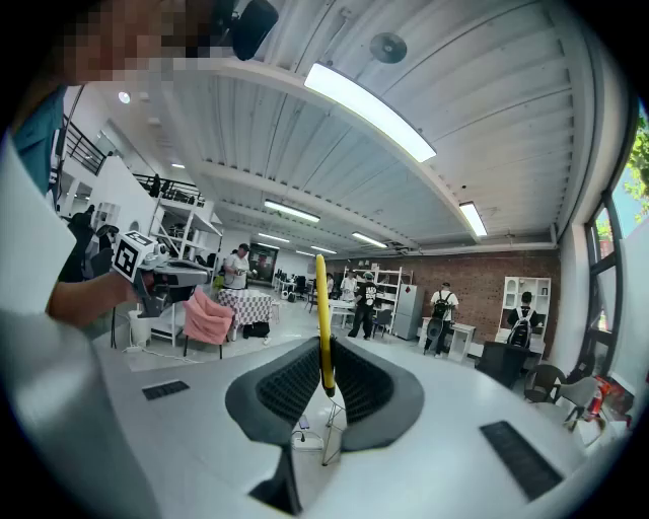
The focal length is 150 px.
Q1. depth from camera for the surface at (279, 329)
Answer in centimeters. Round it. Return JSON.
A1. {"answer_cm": 362}

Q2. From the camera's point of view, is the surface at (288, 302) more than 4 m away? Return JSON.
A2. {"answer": true}

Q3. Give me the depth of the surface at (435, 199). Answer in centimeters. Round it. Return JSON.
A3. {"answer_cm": 249}

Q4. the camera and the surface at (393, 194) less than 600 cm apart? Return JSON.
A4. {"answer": true}

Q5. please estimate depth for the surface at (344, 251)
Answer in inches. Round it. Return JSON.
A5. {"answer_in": 304}

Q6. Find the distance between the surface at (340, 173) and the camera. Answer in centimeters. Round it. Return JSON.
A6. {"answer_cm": 251}

